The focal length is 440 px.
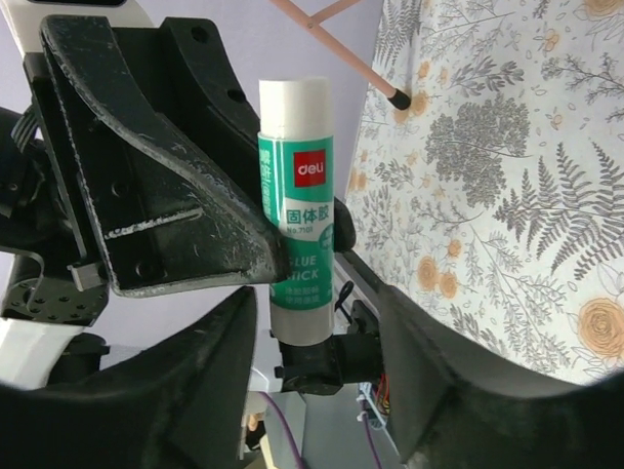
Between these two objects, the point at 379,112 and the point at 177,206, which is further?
the point at 379,112

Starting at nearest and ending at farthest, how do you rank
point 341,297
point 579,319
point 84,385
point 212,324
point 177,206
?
point 84,385 < point 212,324 < point 177,206 < point 579,319 < point 341,297

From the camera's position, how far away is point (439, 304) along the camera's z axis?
1.565ft

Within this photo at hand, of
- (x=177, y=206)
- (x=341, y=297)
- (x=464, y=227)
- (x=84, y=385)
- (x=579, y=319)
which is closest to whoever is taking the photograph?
(x=84, y=385)

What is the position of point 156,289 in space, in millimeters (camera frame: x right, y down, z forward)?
(-52, 18, 148)

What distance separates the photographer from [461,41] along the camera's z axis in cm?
45.9

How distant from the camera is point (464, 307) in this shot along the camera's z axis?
0.438 m

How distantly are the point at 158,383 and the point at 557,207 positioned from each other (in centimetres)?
34.7

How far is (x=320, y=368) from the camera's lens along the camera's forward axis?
50.6 centimetres

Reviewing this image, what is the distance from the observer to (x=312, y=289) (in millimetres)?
120

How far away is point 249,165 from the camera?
0.513ft

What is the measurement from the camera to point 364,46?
0.681 m

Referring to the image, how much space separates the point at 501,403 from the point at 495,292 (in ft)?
1.246

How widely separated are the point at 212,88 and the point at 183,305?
68.5 cm

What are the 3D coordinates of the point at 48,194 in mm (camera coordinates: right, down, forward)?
(-140, -21, 237)

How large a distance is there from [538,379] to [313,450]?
2.789 feet

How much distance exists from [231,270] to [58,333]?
10.19 inches

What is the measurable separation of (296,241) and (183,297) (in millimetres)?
726

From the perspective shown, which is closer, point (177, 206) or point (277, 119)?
point (277, 119)

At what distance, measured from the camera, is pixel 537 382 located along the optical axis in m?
0.066

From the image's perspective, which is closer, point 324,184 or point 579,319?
point 324,184

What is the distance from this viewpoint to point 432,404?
0.078 m

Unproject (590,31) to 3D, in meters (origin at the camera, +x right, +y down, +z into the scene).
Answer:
(0.203, -0.148, 0.317)
